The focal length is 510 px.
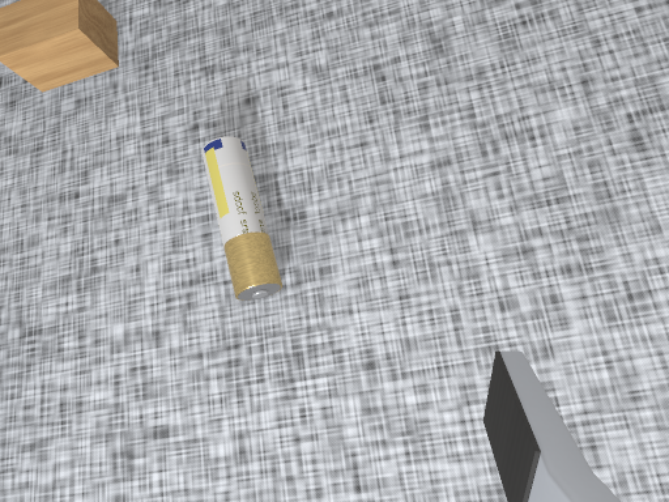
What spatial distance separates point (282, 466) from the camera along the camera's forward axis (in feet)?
0.61

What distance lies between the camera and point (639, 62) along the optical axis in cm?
19.2

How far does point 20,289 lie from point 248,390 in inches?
4.80

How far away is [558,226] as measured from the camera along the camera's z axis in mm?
184

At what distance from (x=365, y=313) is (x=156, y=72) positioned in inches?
6.18

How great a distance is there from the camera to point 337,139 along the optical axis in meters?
0.21

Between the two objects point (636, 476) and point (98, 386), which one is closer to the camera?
point (636, 476)

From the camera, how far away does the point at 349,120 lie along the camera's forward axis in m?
0.21

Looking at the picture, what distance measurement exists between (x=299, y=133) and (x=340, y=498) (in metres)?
0.14

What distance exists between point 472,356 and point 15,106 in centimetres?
25.5

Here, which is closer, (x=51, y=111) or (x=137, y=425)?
(x=137, y=425)

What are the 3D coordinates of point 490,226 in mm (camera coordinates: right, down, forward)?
(58, -9, 190)

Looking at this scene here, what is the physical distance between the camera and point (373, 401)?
18.3 cm

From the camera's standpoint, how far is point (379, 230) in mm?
199

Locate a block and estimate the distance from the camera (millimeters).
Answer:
(58, 41), 233 millimeters

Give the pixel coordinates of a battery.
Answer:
[241,220]

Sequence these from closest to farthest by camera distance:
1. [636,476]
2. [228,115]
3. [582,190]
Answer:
1. [636,476]
2. [582,190]
3. [228,115]

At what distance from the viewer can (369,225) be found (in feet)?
0.66

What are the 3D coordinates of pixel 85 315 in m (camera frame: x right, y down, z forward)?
(-0.107, 0.028, 0.221)
